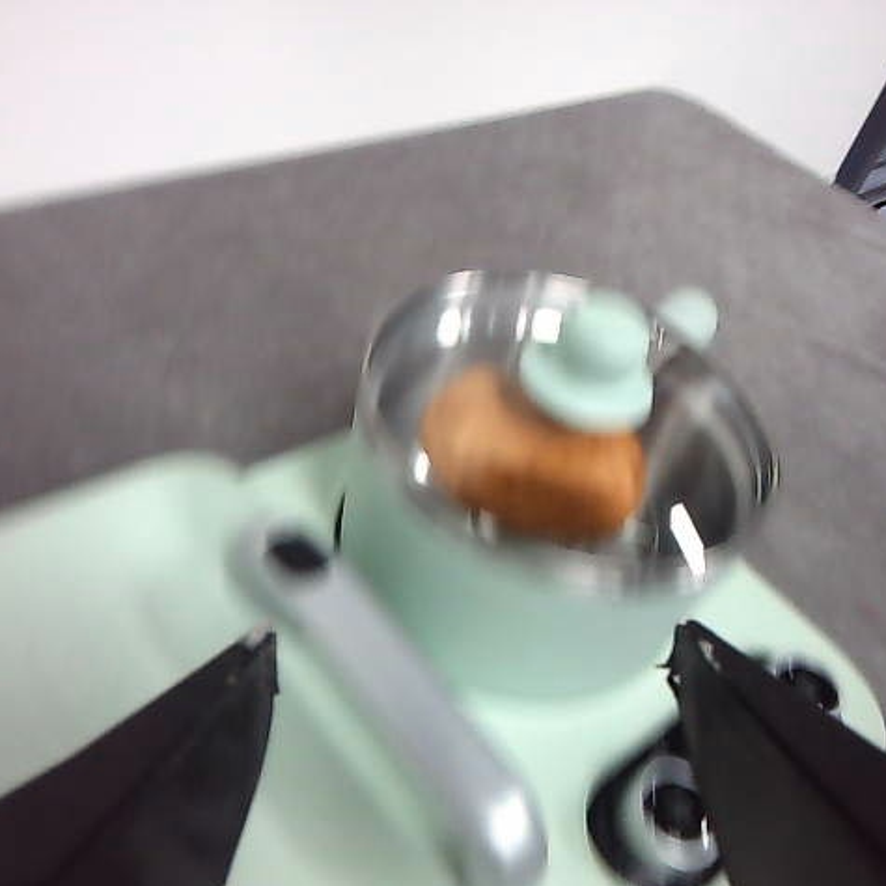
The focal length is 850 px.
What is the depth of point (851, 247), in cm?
77.7
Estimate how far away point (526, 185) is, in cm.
71.9
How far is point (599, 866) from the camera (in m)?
0.289
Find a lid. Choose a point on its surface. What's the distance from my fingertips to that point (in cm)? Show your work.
Where the fingertips would meet: pixel (483, 652), depth ≈ 12.3 cm
Lid: pixel (601, 359), depth ≈ 28.3 cm
Forward = object depth − fingertip depth = 28.3 − 12.3 = 16.0 cm
Right of the fingertips ≈ 4.1 cm
Down from the fingertips ≈ -6.0 cm
Total distance = √(forward² + right² + down²) = √(16.0² + 4.1² + (-6.0)²) = 17.6 cm
